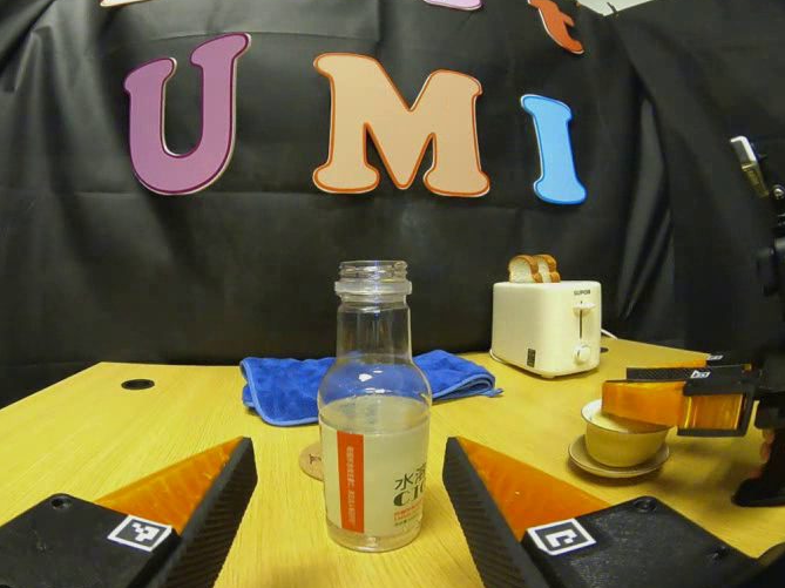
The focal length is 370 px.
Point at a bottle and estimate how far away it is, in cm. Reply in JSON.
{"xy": [374, 417], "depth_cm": 16.2}
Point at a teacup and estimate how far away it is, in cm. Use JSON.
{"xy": [622, 439], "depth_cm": 19.2}
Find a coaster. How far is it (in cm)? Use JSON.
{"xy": [311, 461], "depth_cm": 28.5}
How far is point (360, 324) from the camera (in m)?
0.177
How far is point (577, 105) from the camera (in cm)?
67.1
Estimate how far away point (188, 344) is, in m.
0.600
